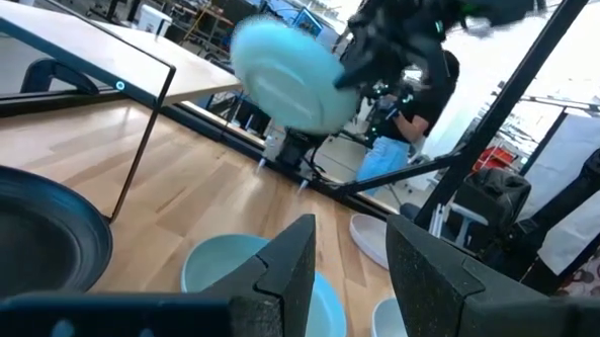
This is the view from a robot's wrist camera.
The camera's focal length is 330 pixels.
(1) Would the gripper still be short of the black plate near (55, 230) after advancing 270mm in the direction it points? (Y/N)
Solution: N
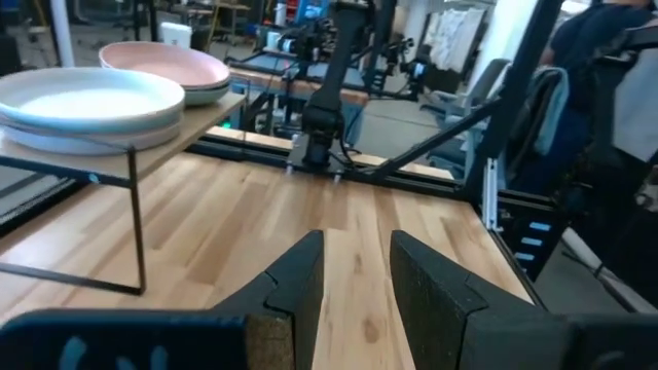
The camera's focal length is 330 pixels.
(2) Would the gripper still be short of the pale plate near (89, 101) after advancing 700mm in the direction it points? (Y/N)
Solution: N
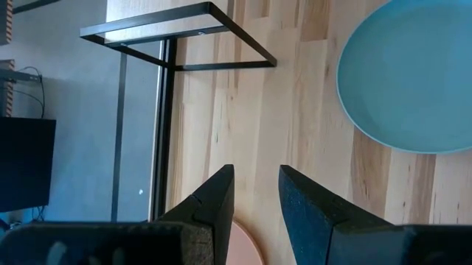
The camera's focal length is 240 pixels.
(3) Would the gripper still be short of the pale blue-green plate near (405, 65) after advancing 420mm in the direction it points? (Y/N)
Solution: N
